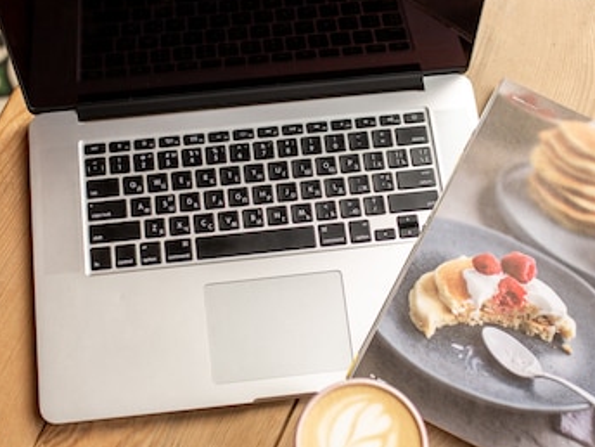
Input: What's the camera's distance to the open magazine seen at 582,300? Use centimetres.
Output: 101 cm
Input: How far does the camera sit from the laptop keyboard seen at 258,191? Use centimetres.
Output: 104 cm
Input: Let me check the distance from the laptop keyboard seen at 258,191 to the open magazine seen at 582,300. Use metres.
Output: 0.25 m
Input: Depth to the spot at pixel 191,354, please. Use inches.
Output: 39 in
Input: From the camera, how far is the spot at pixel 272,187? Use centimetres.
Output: 104 cm
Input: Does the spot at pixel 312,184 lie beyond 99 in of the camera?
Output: no
